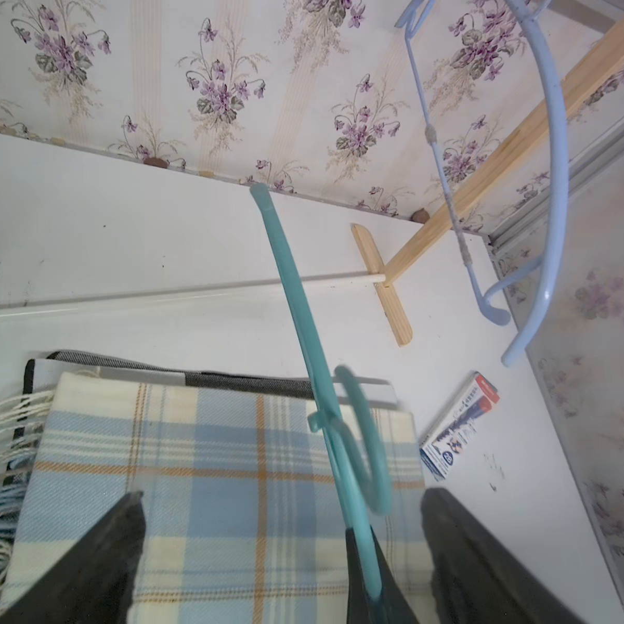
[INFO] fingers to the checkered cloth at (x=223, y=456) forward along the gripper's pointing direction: 0.211 metres
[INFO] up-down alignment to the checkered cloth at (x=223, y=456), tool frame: down by 0.221 metres
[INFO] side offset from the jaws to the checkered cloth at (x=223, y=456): left by 0.071 metres
